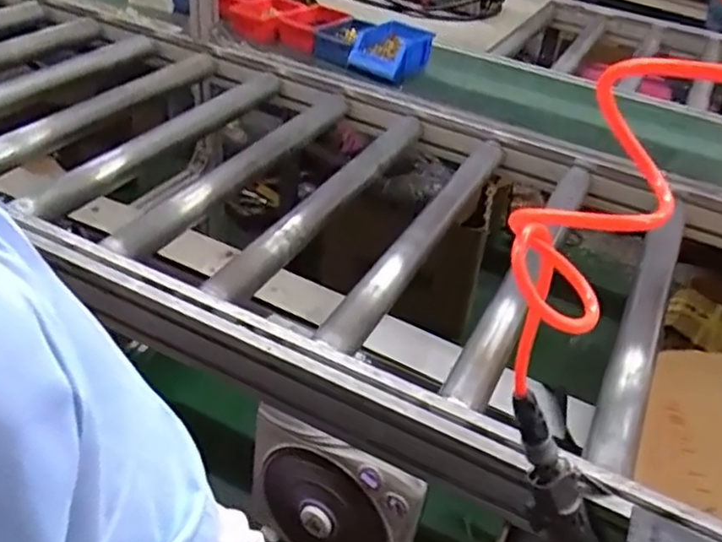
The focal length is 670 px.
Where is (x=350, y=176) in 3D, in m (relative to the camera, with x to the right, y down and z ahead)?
(-0.016, -0.138, 0.972)

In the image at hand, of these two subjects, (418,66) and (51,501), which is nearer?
(51,501)

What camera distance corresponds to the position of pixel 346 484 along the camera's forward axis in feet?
3.65

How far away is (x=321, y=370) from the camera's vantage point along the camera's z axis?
659 mm

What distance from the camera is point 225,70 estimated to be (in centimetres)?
130.1

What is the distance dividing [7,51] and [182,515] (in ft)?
4.63

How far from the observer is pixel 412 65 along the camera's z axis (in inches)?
48.68

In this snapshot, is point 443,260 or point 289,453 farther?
point 443,260

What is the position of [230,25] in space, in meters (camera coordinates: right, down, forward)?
(-0.257, -0.482, 1.315)

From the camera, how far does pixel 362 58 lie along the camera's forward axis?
1229mm

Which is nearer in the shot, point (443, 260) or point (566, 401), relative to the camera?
point (566, 401)

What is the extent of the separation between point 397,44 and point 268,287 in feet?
1.78

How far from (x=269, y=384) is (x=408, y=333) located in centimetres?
40.2

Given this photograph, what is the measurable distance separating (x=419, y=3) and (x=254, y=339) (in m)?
1.16

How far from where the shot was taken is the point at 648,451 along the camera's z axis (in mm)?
860

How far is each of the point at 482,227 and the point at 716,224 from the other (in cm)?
62.7

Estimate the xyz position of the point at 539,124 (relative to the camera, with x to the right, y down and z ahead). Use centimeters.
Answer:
(29.8, -24.5, 111.1)

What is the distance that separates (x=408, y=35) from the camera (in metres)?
1.25

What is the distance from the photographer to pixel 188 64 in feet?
4.32

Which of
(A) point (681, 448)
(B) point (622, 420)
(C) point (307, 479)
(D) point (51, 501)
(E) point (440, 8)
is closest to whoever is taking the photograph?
(D) point (51, 501)

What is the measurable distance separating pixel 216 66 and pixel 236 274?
2.072 ft

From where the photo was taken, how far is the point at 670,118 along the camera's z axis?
121.3 cm

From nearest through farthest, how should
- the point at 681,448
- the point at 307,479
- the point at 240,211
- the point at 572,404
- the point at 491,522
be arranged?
the point at 681,448 < the point at 572,404 < the point at 307,479 < the point at 491,522 < the point at 240,211
